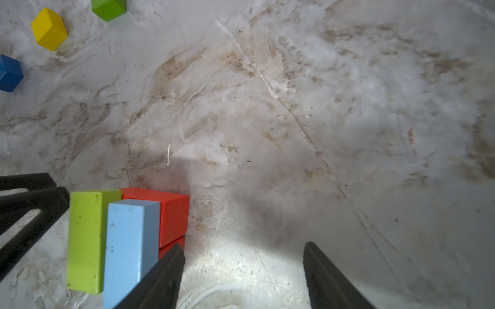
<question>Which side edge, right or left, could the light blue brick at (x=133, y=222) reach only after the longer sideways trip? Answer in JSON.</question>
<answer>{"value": "right"}</answer>
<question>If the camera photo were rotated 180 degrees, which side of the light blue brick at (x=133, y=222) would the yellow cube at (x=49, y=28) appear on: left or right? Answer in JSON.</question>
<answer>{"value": "right"}</answer>
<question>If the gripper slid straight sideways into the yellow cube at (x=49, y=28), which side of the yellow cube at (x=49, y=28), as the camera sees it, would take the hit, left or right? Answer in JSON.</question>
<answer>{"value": "right"}</answer>
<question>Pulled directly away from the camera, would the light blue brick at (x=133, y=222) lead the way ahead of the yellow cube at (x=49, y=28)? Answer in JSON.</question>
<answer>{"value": "no"}</answer>
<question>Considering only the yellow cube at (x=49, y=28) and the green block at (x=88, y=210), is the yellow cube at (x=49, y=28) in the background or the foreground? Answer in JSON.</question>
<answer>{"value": "the background"}</answer>
